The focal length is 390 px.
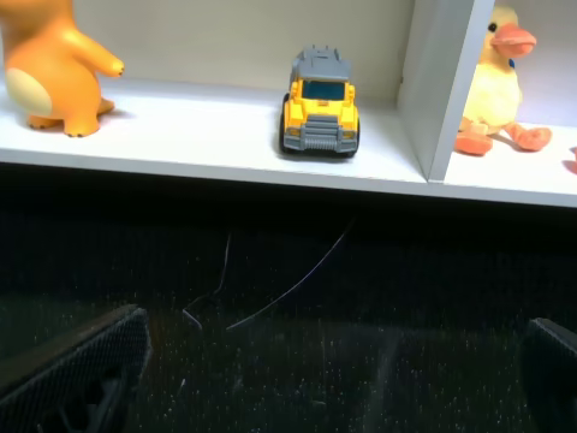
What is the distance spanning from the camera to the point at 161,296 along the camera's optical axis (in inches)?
12.24

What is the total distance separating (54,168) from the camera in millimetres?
446

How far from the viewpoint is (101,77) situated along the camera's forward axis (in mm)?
459

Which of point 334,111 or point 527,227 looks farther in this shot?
point 527,227

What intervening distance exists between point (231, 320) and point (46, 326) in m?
0.129

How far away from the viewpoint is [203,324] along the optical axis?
28.8 cm

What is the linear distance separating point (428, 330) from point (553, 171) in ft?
0.557

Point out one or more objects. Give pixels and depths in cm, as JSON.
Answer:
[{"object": "truck", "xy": [321, 102], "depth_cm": 28.4}]

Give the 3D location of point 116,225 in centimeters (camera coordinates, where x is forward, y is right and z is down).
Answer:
(38.6, -16.6, 0.9)

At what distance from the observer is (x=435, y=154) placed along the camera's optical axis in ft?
0.915

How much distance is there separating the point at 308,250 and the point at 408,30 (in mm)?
252

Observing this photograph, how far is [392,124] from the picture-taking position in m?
0.377

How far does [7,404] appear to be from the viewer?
63 millimetres

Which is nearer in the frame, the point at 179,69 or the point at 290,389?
the point at 290,389

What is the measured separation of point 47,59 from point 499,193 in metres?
0.349

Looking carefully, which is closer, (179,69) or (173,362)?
(173,362)

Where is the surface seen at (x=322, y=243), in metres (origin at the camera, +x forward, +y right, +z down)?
(0.372, 0.033, 0.026)

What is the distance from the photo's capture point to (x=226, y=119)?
0.372 m
